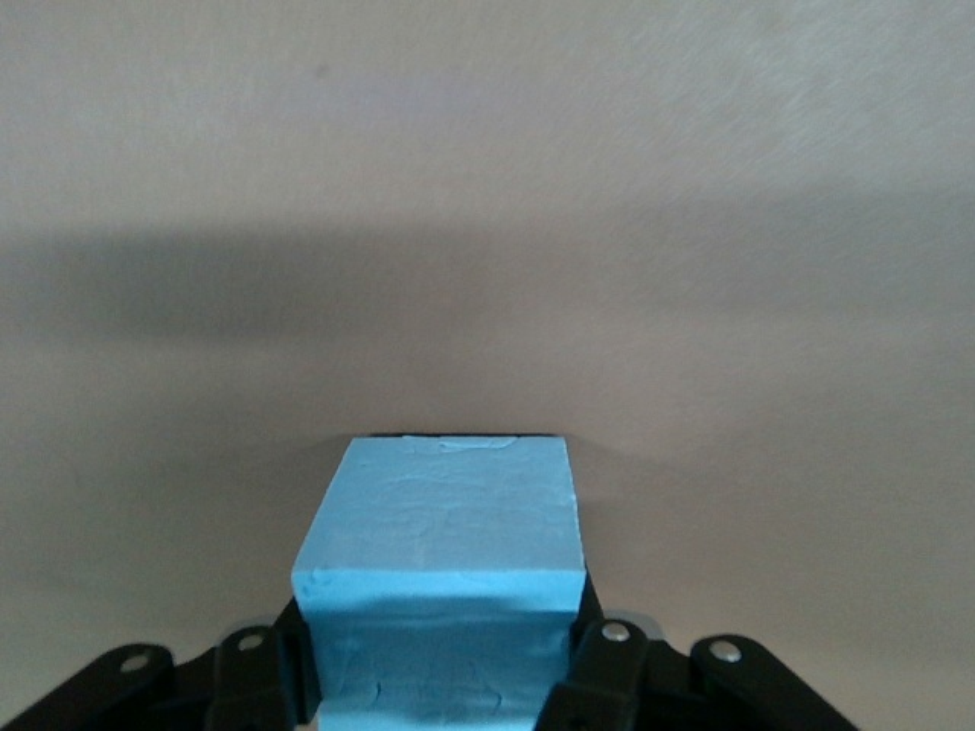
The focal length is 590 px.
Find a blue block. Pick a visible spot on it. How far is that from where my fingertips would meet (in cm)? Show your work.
Where the fingertips would meet: at (452, 582), depth ~ 16.4 cm
Blue block: at (437, 577), depth ~ 11.4 cm
Ahead = object depth - fingertip depth = 11.4 - 16.4 = -5.0 cm
Right of the fingertips ~ 0.0 cm
Down from the fingertips ~ -1.9 cm
Straight-line distance = sqrt(ahead**2 + right**2 + down**2) = sqrt((-5.0)**2 + 0.0**2 + (-1.9)**2) = 5.3 cm
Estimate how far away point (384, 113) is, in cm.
14.0
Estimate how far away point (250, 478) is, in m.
0.175
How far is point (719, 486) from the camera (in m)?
0.167
